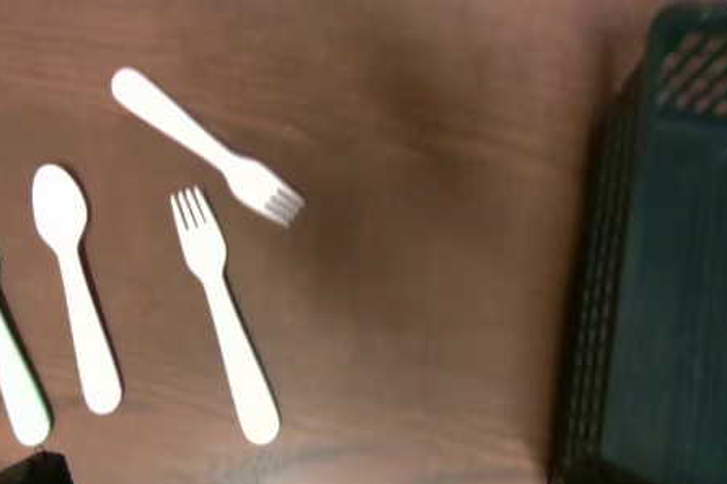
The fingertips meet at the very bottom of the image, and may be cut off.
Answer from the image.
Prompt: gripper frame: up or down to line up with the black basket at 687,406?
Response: down

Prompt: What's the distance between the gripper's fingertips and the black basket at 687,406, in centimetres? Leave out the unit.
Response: 30.7

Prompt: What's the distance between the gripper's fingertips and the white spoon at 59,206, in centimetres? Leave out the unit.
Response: 31.3

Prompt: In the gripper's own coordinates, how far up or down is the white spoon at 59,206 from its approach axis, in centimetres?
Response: 2.8 down

